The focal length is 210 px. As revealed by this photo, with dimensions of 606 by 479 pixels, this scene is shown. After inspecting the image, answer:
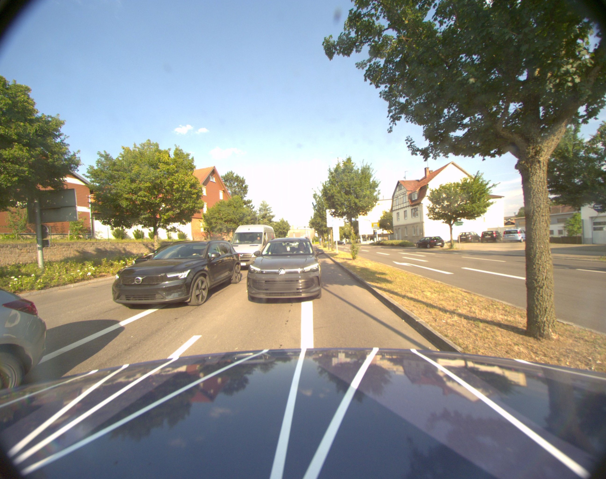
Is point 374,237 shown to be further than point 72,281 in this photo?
Yes

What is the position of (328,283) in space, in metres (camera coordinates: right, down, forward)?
(0.92, 1.58, 8.13)

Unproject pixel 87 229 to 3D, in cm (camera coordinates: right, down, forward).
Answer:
(-2068, -122, 2029)

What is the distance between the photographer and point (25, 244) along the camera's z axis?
1478 cm

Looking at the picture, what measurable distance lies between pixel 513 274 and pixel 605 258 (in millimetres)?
7652

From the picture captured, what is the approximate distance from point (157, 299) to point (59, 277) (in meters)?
8.08

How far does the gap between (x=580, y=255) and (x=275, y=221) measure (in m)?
46.6

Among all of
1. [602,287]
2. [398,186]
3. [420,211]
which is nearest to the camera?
[602,287]

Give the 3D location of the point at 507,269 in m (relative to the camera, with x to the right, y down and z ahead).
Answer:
(9.27, 1.27, 9.68)

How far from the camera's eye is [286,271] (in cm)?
488

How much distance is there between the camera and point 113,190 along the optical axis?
13.3 metres

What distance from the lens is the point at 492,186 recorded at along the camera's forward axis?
19531 mm

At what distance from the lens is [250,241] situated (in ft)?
43.0

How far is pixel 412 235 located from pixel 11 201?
133 ft

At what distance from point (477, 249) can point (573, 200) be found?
9765mm

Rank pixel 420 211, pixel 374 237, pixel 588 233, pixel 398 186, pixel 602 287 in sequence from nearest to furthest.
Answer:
pixel 602 287, pixel 588 233, pixel 420 211, pixel 398 186, pixel 374 237

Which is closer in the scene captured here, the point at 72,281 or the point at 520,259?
the point at 72,281

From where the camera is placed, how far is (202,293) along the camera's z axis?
540 centimetres

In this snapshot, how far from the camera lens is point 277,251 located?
713 cm

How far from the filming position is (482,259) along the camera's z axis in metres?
13.7

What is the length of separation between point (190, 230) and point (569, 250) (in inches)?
1578

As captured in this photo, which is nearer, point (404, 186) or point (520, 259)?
point (520, 259)

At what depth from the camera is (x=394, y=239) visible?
44333 millimetres
